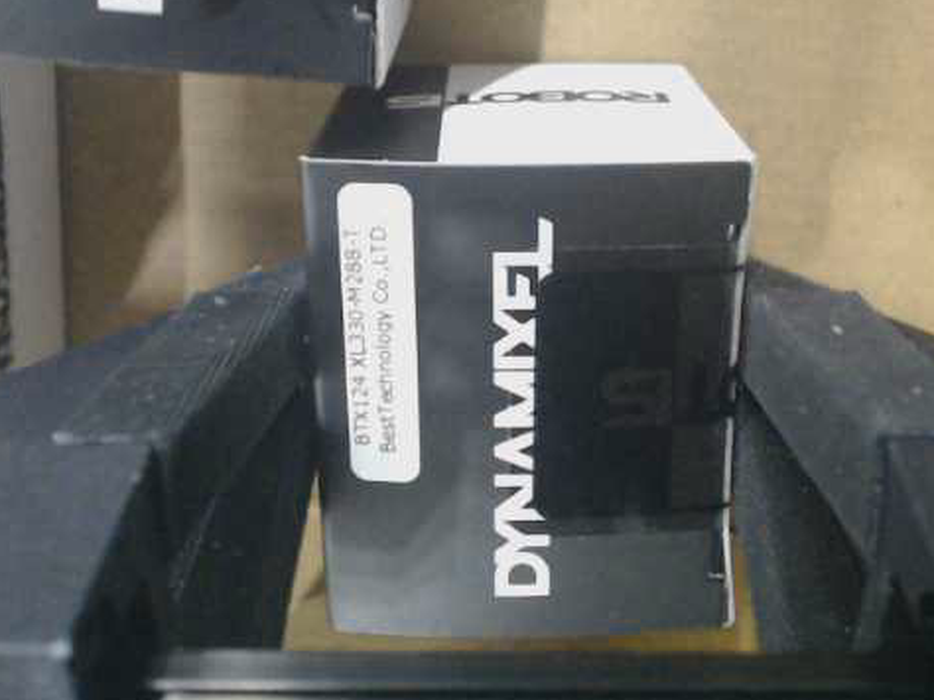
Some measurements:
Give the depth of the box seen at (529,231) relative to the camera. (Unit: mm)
134 mm.

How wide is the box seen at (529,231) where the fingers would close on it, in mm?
45 mm.

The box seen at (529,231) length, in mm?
74 mm.

